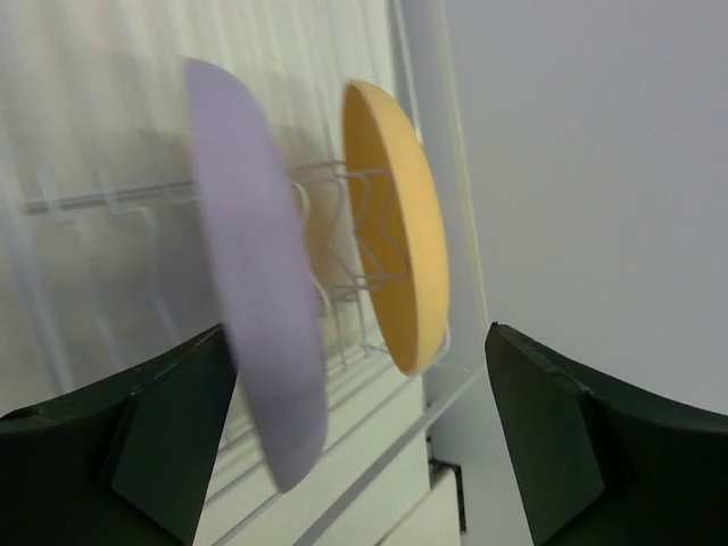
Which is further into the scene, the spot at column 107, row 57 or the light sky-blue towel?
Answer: I don't see the light sky-blue towel anywhere in the frame.
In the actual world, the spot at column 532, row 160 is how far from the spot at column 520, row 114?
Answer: 0.052 meters
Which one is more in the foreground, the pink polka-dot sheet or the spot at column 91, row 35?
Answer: I can't answer that: there isn't a pink polka-dot sheet in the photo.
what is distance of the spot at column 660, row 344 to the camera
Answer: 0.423 meters
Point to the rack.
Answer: column 330, row 193
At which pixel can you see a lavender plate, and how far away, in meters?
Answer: column 256, row 330, 0.129 meters
